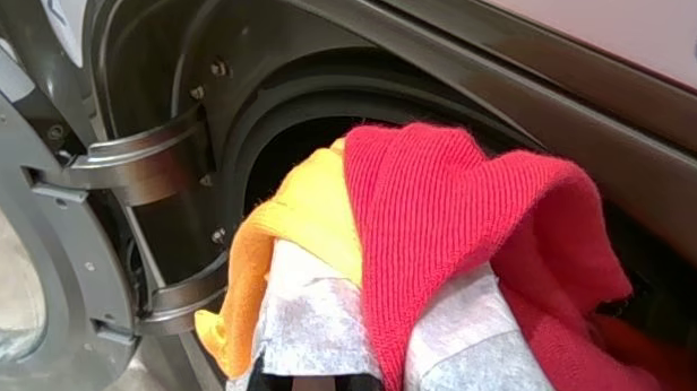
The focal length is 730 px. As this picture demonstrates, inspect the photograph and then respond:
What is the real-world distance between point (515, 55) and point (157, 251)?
0.419 meters

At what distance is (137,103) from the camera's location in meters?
0.448

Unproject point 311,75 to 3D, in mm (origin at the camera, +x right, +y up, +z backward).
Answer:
(-18, 57, -345)

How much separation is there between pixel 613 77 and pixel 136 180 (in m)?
0.381

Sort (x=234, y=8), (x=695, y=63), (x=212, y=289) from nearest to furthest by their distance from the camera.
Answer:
(x=695, y=63), (x=234, y=8), (x=212, y=289)

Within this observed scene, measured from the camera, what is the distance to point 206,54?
16.78 inches

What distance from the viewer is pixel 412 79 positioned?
0.293 meters

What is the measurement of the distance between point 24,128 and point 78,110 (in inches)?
1.71

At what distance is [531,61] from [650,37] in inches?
1.08

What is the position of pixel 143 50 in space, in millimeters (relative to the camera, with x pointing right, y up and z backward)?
(-118, 83, -410)

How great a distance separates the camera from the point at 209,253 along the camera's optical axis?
22.16 inches

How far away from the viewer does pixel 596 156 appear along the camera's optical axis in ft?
0.511

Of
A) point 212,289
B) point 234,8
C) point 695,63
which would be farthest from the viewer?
point 212,289

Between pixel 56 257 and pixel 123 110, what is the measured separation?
0.433ft

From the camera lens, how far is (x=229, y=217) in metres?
0.519

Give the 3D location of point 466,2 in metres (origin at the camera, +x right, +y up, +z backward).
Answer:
(0.025, 0.041, -0.157)

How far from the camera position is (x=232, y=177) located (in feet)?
1.564

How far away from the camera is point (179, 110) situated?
46.8cm

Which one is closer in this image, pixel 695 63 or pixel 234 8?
pixel 695 63

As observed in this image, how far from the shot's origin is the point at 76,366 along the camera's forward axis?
61.6 centimetres

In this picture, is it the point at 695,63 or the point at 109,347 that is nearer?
the point at 695,63

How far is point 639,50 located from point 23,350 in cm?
59.6
